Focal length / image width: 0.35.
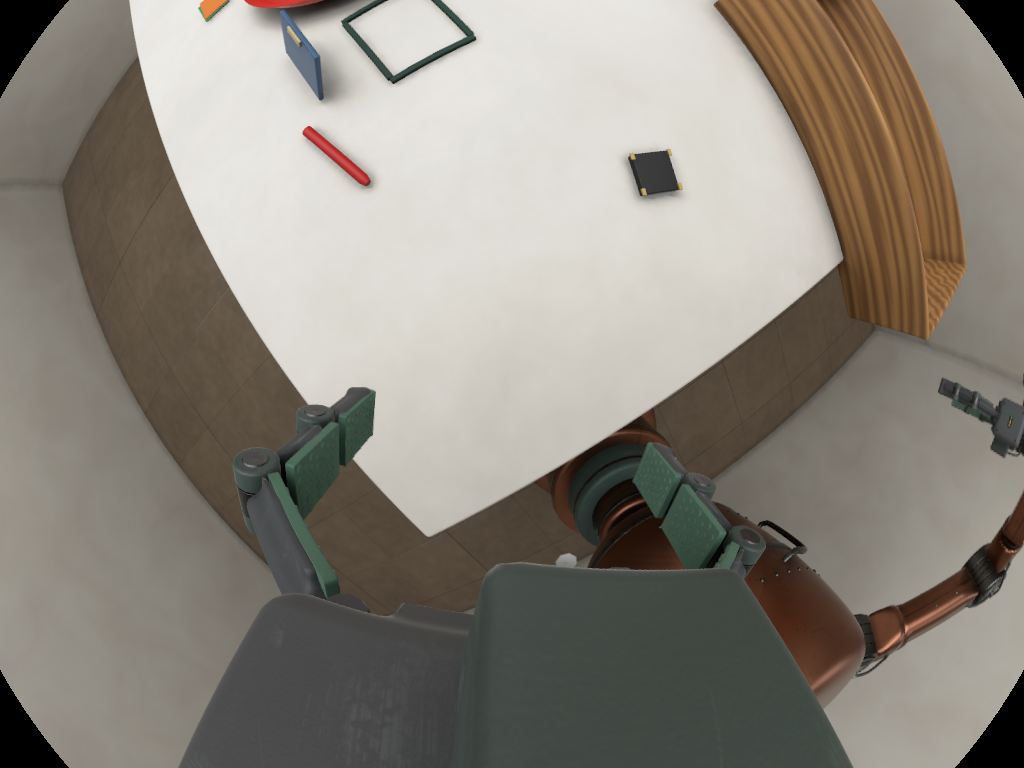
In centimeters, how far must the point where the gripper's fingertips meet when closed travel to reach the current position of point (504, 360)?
31.1

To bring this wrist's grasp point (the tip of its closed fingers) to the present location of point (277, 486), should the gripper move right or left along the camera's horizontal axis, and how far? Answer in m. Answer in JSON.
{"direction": "left", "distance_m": 0.065}

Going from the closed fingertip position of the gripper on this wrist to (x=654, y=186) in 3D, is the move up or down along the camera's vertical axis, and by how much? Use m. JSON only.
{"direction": "up", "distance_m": 0.294}

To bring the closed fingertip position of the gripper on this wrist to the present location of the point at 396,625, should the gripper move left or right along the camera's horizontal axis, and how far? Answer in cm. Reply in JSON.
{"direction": "left", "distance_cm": 1.6}

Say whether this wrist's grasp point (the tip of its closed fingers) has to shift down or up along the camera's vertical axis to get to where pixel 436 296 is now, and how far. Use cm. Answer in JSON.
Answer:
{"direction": "up", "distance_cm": 14.1}

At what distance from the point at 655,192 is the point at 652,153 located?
0.06 m

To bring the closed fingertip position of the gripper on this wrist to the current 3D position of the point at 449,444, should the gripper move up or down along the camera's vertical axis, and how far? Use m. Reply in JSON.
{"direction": "down", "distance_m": 0.061}

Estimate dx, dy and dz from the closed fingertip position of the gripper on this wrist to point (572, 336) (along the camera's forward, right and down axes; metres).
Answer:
(0.301, 0.082, -0.092)

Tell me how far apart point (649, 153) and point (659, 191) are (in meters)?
0.06

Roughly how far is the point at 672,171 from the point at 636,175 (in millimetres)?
56

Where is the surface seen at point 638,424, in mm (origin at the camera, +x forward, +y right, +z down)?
(903, 339, 109)

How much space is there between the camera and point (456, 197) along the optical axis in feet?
1.32

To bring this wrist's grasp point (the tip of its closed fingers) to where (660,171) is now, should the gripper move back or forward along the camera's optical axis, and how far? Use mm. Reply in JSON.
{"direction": "forward", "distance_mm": 222}

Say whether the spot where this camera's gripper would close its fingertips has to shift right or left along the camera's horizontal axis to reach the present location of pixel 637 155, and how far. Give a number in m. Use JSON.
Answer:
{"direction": "right", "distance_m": 0.168}

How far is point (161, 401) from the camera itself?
1.20m

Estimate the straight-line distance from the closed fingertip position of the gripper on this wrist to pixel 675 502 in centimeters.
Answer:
8.2

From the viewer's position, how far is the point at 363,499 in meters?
1.42

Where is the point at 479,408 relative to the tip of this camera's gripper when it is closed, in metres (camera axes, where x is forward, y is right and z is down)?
(0.324, -0.046, 0.007)

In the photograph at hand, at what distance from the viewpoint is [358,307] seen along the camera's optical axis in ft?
1.44

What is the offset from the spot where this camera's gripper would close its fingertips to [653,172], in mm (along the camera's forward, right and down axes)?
(222, 191, -313)
